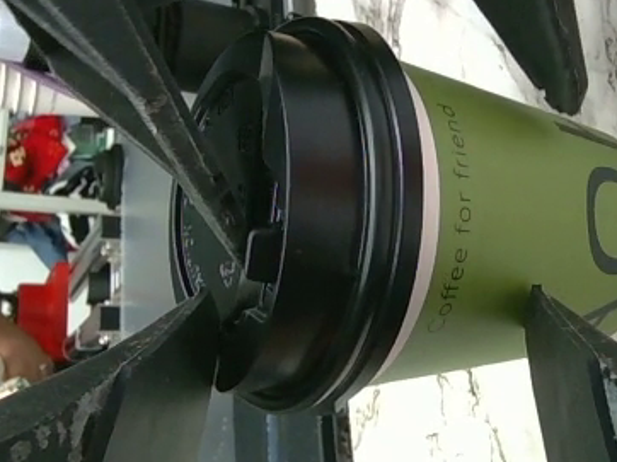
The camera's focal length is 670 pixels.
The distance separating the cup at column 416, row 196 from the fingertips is 3.6 cm.
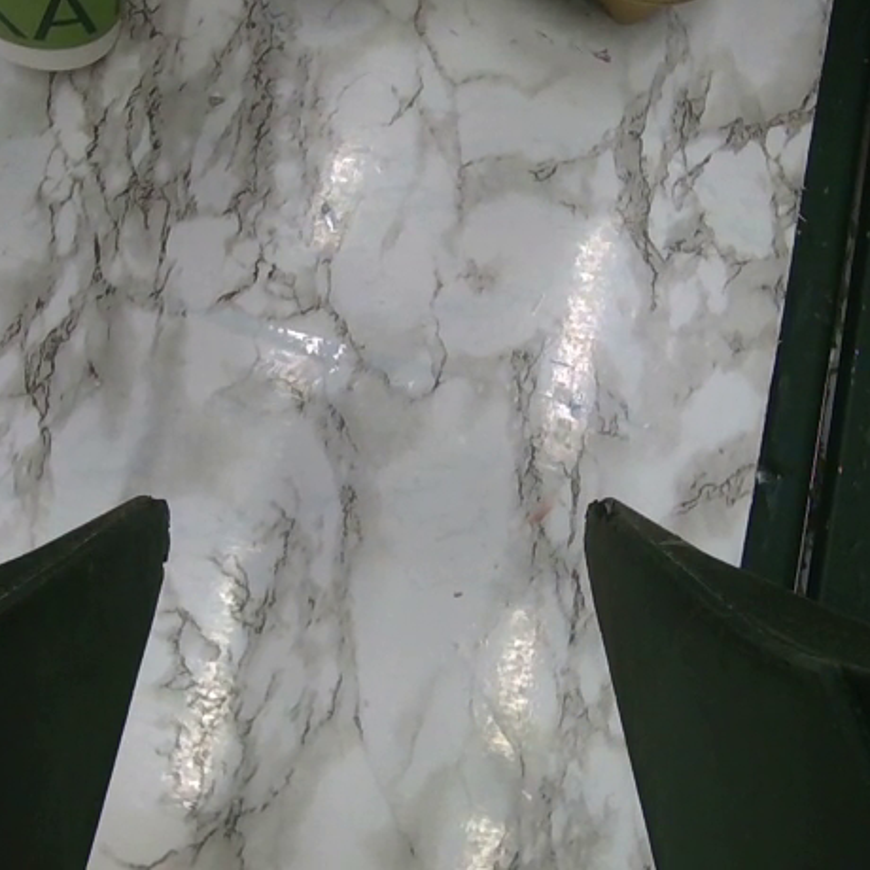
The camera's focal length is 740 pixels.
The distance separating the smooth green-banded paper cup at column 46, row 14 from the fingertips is 25.3 cm.
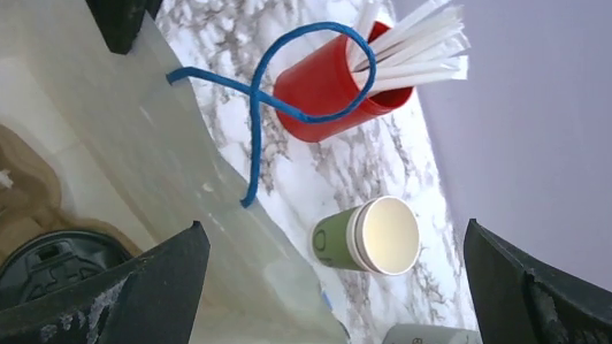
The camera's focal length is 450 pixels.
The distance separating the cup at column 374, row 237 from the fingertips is 34.6 cm.
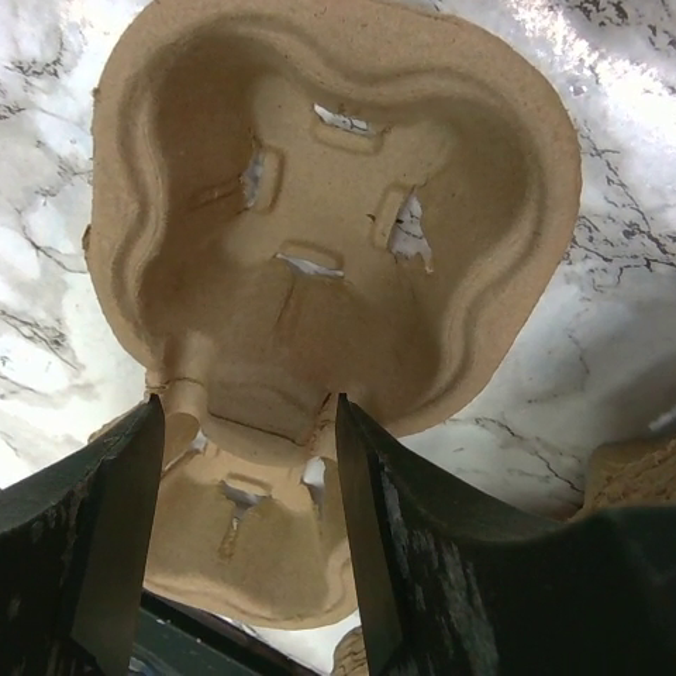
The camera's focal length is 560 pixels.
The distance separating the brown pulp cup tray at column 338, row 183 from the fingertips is 6.9 cm.
